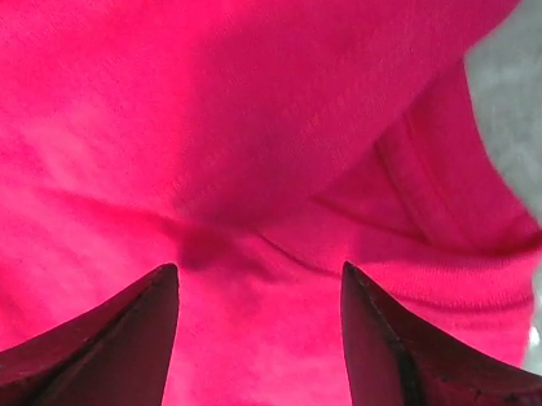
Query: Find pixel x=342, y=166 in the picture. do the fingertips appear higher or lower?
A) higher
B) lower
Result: B
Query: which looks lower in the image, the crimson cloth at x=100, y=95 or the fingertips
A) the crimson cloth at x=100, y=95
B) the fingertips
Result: B
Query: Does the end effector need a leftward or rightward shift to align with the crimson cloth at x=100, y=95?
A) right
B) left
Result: B
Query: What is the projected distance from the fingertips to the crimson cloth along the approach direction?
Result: 2.8 cm
